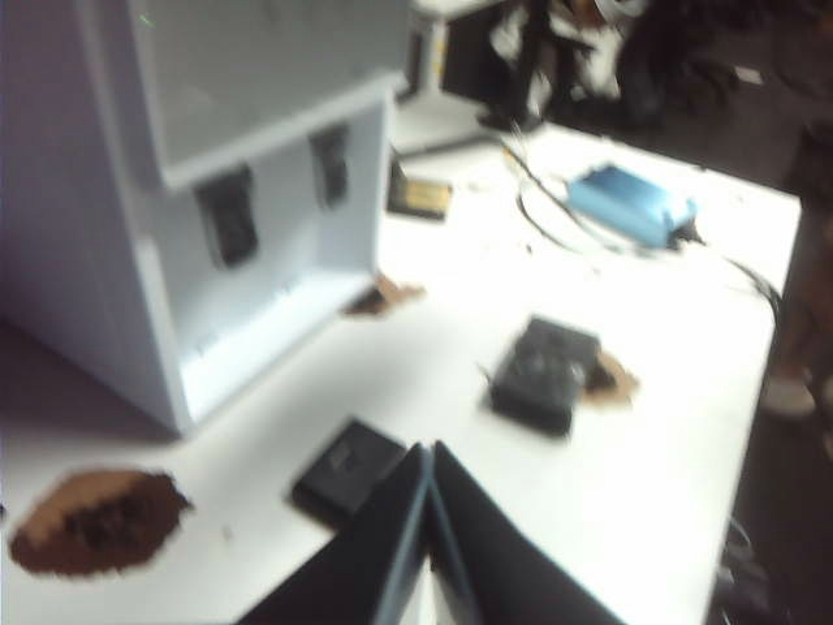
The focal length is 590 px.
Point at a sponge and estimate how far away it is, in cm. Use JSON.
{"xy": [547, 373], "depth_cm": 49.0}
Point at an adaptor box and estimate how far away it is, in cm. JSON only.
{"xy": [348, 473], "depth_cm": 39.9}
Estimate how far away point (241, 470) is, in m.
0.422
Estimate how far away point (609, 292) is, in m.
0.630
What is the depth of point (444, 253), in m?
0.653
